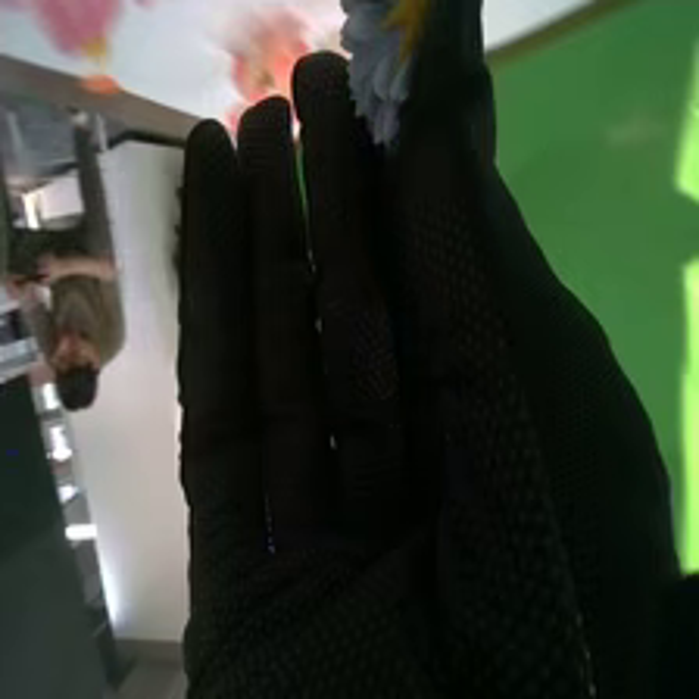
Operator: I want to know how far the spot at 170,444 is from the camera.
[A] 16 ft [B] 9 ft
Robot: [B]
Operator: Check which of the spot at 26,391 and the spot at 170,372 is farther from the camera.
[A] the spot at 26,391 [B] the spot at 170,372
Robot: [B]
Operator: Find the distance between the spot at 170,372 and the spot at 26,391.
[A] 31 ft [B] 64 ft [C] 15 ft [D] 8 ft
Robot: [D]
